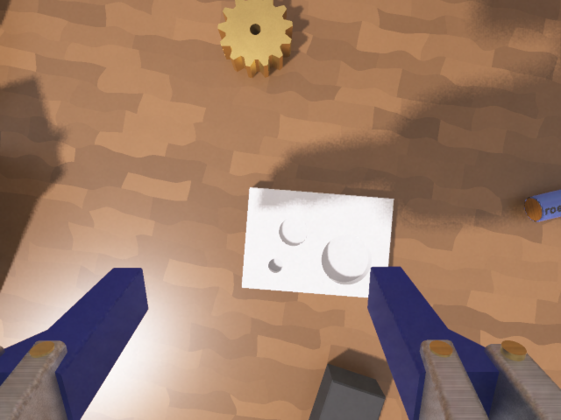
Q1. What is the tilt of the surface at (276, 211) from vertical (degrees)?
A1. 90

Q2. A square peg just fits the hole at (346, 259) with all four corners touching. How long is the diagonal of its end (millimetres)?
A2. 27

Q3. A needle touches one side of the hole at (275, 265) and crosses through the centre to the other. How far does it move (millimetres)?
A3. 8

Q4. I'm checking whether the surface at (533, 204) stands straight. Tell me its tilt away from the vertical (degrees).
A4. 1

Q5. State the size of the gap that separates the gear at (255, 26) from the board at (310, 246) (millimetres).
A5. 62

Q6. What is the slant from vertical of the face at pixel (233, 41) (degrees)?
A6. 89

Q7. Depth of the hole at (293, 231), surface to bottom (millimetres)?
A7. 3

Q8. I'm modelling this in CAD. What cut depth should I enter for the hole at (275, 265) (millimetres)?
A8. 6

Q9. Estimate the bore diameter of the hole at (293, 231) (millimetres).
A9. 16

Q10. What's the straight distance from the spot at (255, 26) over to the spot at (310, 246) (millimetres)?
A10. 120

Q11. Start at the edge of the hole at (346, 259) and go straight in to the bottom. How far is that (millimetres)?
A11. 8

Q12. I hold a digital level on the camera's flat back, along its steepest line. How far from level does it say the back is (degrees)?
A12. 0

